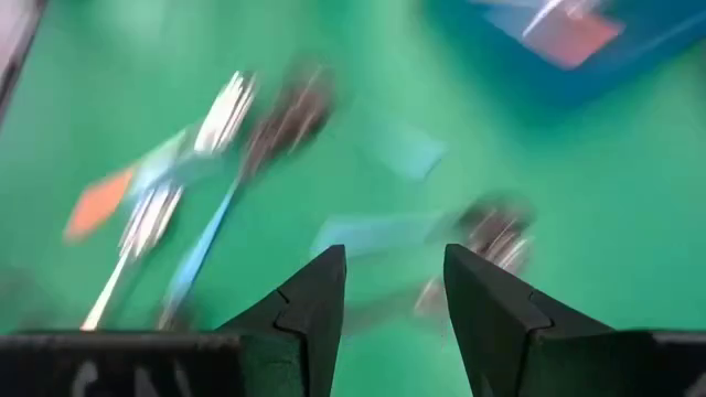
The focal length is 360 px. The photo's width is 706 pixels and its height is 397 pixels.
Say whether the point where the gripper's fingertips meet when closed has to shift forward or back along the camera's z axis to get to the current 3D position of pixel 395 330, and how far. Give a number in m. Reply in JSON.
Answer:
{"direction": "forward", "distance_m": 0.168}

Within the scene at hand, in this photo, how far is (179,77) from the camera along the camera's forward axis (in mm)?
388

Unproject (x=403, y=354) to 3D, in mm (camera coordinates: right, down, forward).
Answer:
(34, 116, 270)

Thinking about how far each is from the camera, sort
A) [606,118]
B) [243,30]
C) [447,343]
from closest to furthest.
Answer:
[447,343] → [606,118] → [243,30]

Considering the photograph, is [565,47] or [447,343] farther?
[565,47]

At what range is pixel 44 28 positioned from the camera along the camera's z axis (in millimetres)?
443

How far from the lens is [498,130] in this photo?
1.095ft

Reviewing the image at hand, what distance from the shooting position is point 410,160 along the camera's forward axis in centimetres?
32.9

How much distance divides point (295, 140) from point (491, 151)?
18.3 centimetres

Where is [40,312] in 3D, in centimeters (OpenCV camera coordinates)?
(-27.5, 9.7, 30.8)

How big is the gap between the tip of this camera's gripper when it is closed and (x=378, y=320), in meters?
0.19

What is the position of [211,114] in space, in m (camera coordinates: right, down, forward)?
(-0.145, -0.085, 0.353)

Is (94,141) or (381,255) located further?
(94,141)

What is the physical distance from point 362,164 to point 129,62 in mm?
302

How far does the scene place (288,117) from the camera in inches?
13.78

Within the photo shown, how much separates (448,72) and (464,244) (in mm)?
178

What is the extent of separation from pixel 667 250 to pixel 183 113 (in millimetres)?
453

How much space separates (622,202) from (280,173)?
0.974 feet

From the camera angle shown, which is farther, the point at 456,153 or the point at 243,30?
the point at 243,30

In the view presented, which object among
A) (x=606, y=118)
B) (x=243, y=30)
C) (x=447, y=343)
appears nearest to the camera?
(x=447, y=343)

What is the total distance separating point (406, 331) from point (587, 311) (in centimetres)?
13.7

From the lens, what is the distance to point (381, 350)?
0.895ft

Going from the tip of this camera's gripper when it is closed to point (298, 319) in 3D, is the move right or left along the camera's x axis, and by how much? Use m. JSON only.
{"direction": "left", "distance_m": 0.021}

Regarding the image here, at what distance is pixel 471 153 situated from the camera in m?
0.33

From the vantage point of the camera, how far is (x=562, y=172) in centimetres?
31.3

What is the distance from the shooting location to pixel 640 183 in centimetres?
30.2

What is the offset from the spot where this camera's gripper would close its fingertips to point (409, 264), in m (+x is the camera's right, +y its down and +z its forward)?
(0.032, 0.034, 0.186)
